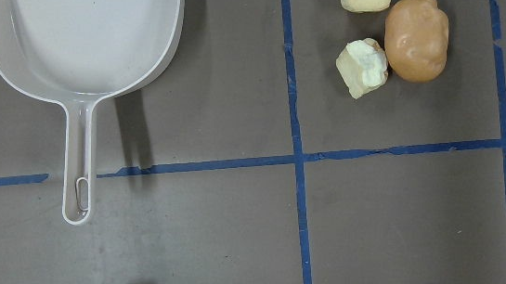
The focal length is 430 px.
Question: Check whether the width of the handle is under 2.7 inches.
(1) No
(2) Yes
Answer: (2)

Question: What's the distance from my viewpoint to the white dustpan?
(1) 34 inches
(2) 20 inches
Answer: (2)

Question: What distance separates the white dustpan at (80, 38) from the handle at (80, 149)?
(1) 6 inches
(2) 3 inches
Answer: (1)

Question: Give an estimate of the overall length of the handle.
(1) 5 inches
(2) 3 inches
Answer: (1)

